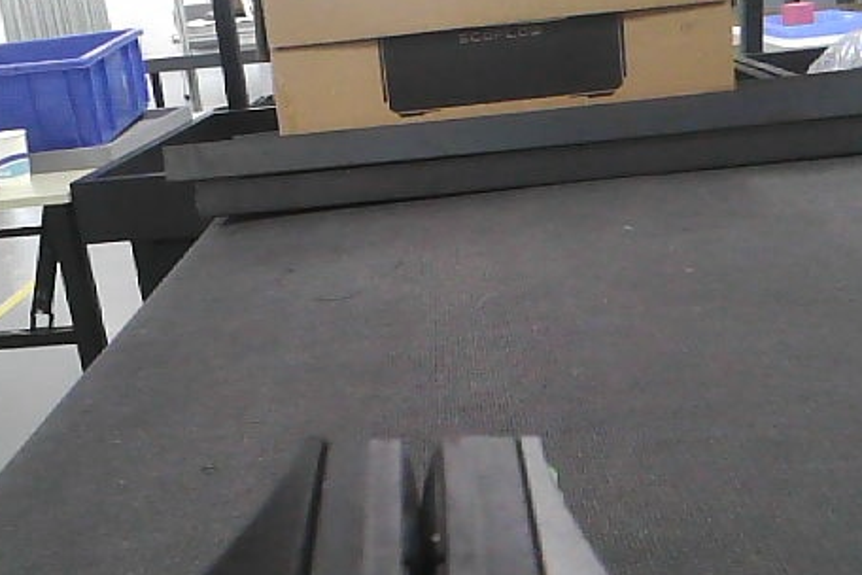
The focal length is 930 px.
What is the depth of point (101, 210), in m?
1.253
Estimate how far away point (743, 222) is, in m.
0.754
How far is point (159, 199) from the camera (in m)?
1.205
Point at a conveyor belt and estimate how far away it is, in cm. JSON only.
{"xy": [762, 365], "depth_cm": 51.2}
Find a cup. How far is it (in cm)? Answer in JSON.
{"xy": [2, 144], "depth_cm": 136.7}
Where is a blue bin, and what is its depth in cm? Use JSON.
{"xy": [74, 91], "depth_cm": 142.5}
